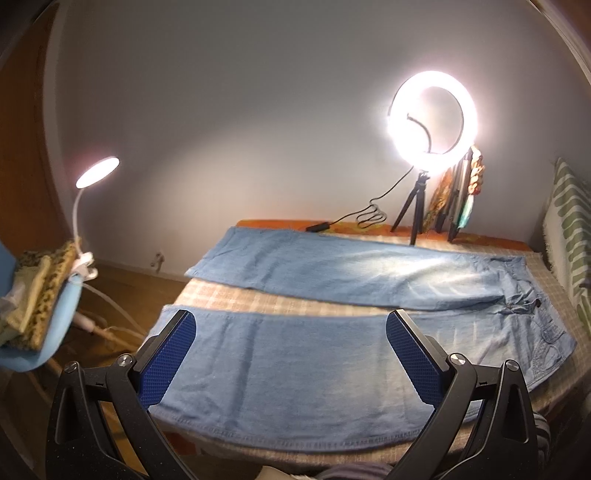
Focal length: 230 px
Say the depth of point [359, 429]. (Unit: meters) Somewhere near 0.203 m.
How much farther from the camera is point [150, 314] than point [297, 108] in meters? Just about 0.244 m.
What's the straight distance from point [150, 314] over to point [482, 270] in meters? Around 1.183 m, point to point.
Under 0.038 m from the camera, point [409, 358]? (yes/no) No.
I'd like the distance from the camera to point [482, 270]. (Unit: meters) Close to 0.445 m.
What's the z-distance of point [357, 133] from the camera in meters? Point [357, 133] sits about 0.562 m away.
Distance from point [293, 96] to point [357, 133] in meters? They're about 0.206 m apart.
